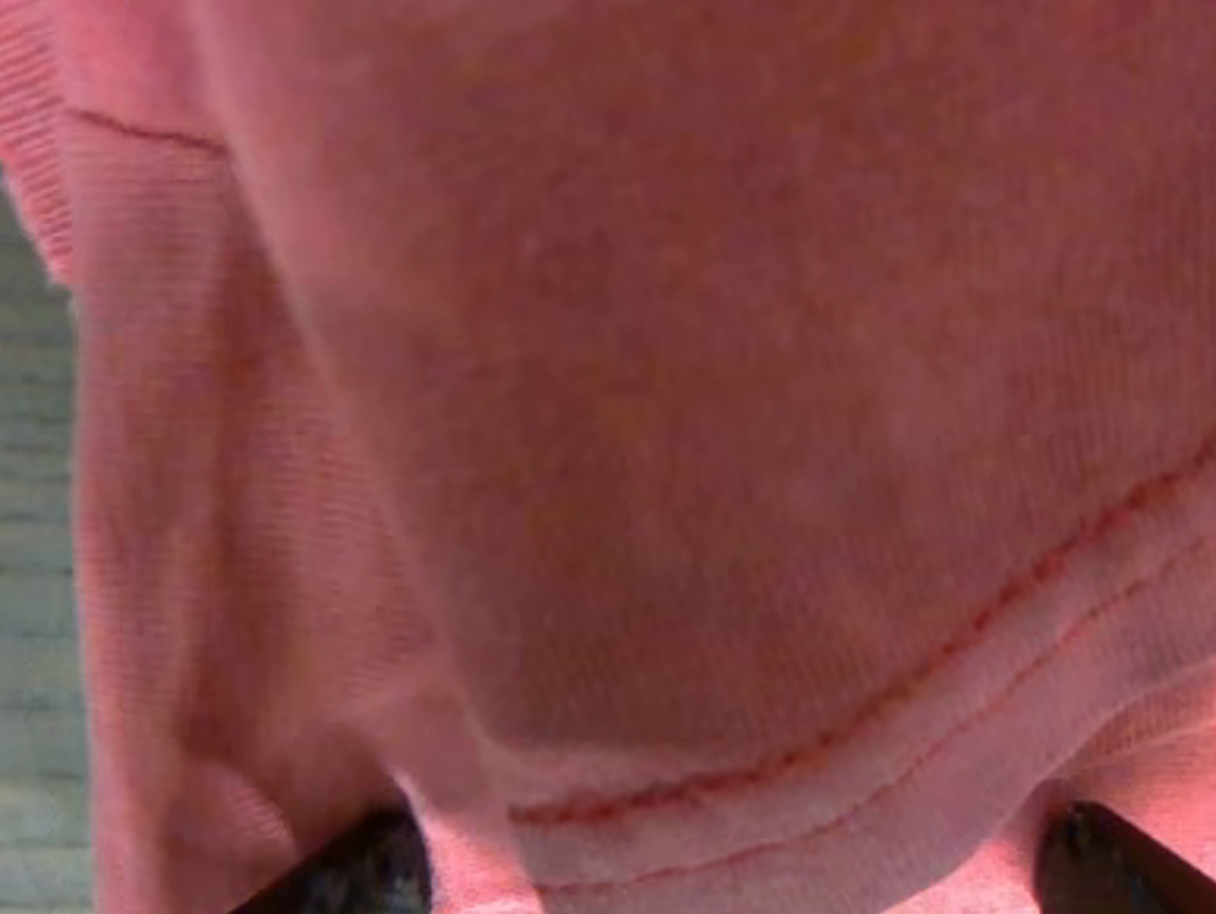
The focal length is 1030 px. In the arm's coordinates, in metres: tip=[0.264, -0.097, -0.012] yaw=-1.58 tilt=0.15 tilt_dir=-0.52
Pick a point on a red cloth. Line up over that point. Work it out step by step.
Red cloth: pixel (773, 518)
Spot straight below the gripper: (725, 862)
Error right in the picture ≈ 0.003 m
Error up in the picture ≈ 0.035 m
Picture right, in the arm's axes = (cos(yaw), sin(yaw)) = (cos(-1.58), sin(-1.58)) = (-0.009, -1.000)
Picture up, in the arm's axes = (-sin(yaw), cos(yaw)) = (1.000, -0.009)
Move = error right · picture right + error up · picture up = 0.003 · (-0.009, -1.000) + 0.035 · (1.000, -0.009) = (0.035, -0.003) m
New position = tip + move = (0.264, -0.097) + (0.035, -0.003) = (0.299, -0.100) m
Distance to move = √(0.035² + (-0.003)²) = 0.035 m
Already lined up (within 0.02 m)? 0.035 ≥ 0.02, so no
